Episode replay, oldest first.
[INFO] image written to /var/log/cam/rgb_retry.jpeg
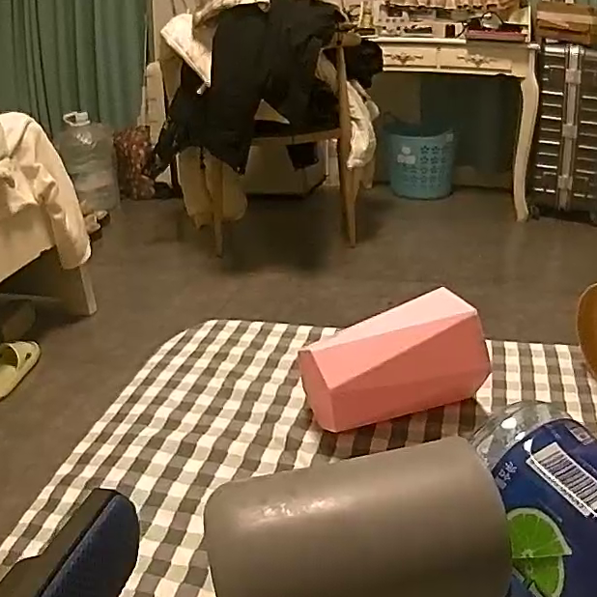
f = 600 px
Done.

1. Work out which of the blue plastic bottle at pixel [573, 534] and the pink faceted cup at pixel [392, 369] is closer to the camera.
The blue plastic bottle.
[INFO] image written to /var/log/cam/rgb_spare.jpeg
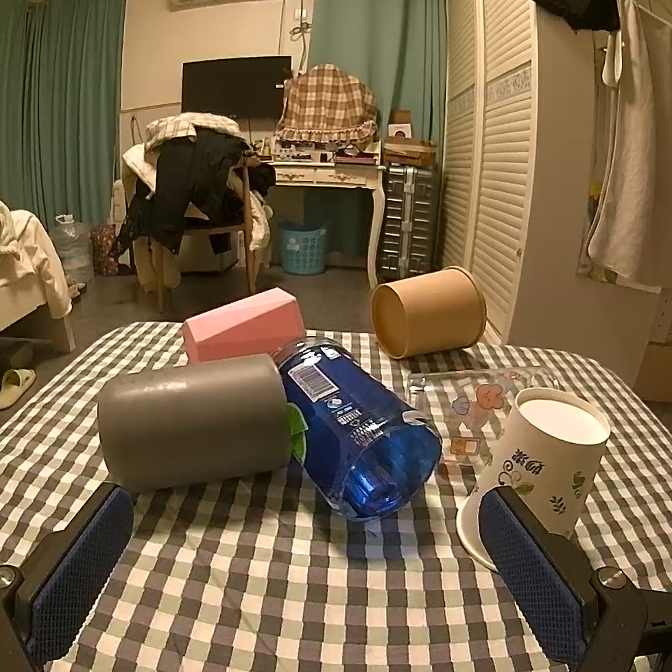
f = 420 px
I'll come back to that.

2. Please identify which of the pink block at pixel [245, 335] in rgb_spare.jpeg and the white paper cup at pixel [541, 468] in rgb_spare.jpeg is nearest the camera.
The white paper cup.
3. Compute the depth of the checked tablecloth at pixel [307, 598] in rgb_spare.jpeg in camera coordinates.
17.4 centimetres.
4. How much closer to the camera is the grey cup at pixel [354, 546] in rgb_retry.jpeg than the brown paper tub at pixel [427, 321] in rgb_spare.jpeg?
18.5 centimetres.
